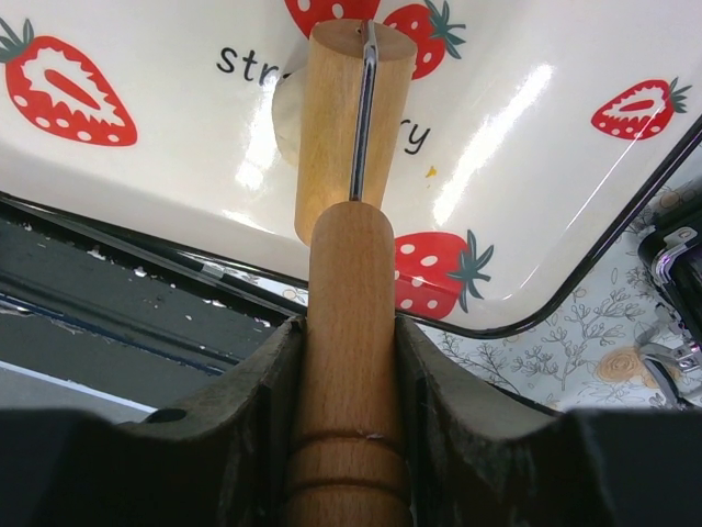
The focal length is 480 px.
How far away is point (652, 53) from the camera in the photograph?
22.6 centimetres

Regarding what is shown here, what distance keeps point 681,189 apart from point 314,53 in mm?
232

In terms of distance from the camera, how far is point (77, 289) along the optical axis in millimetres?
295

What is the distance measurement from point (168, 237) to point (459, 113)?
17.0 cm

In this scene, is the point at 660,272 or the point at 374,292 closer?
the point at 374,292

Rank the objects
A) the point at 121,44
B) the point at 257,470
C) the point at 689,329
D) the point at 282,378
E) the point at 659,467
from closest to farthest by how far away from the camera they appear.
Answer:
the point at 659,467 < the point at 257,470 < the point at 282,378 < the point at 121,44 < the point at 689,329

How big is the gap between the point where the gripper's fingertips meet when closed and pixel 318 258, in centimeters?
2.4

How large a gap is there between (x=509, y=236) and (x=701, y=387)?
8.90 inches

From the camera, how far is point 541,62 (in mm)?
226

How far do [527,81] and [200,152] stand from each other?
0.547 ft

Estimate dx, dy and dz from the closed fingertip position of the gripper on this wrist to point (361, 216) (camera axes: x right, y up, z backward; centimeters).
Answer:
(0.4, 3.5, -0.7)

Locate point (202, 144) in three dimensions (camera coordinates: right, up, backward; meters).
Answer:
(-0.076, 0.061, -0.242)

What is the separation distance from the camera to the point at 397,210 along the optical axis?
0.270 meters

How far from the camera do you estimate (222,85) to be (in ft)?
0.740

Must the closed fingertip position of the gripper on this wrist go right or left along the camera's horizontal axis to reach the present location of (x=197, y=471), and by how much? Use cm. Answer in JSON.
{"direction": "left", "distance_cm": 1.7}

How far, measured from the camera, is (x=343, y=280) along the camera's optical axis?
0.457ft

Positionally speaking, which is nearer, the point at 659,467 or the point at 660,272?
the point at 659,467

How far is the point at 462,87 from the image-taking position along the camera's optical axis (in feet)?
0.761

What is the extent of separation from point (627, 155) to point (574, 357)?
0.533 feet

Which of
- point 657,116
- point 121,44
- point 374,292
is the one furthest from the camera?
point 657,116

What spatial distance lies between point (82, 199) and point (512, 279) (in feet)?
0.837

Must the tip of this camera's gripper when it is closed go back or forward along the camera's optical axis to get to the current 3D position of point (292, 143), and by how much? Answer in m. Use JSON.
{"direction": "forward", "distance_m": 0.085}

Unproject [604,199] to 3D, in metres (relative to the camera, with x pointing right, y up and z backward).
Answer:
(0.143, 0.036, -0.266)

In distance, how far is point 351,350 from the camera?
123 millimetres

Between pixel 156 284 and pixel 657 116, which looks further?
pixel 156 284

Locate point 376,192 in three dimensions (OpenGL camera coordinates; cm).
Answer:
(1.1, 3.0, -20.2)

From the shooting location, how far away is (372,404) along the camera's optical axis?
0.114 metres
